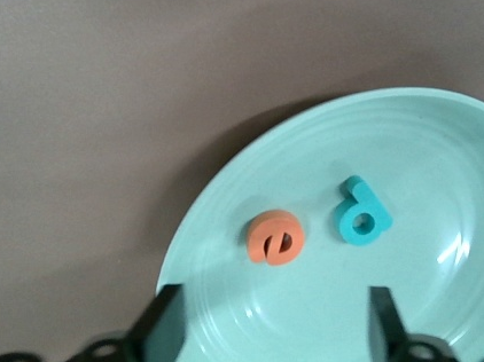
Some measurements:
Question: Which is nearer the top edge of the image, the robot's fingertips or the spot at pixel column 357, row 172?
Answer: the spot at pixel column 357, row 172

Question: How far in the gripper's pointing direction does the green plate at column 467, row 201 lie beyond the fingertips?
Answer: 6.6 cm

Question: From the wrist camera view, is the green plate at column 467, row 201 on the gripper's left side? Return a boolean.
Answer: false

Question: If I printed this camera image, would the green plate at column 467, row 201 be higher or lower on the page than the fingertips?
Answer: higher

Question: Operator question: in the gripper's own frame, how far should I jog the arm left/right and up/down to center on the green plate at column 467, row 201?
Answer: right: 9.3 cm, up: 2.3 cm

